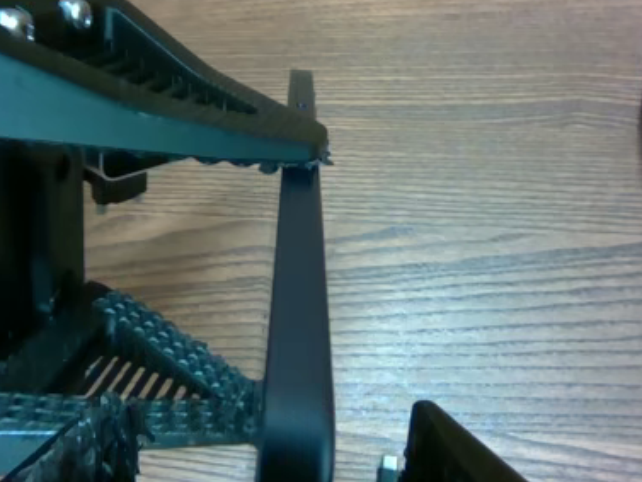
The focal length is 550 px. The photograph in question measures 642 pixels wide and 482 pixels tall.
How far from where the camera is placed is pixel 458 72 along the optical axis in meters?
0.405

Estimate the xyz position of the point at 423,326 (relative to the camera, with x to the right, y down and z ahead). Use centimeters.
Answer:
(6.0, 5.1, 33.9)

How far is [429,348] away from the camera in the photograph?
33.4cm

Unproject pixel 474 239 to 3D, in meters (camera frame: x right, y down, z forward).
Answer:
(0.096, -0.001, 0.358)

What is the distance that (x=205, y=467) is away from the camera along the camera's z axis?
31.4cm

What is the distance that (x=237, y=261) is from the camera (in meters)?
0.359

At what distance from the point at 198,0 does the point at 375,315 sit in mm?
297

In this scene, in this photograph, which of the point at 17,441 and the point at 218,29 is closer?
the point at 17,441

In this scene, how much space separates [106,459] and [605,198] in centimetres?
36.1

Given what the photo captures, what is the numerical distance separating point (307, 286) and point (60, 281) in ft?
0.386

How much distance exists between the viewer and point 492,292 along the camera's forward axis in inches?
13.57

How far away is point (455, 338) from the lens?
0.336 meters

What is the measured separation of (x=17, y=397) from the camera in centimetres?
13.8

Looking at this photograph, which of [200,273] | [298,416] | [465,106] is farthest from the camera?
[465,106]

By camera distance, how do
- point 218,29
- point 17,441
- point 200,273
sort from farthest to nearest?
point 218,29 → point 200,273 → point 17,441

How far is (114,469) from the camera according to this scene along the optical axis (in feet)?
0.264

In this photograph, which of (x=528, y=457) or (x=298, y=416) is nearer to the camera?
(x=298, y=416)

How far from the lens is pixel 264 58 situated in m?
0.419

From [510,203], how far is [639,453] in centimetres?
15.6

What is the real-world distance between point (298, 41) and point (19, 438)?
0.361 metres

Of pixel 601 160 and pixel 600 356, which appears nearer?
pixel 600 356

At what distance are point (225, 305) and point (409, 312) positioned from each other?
0.114 m

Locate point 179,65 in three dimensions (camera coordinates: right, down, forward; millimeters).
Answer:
(-32, -39, 121)
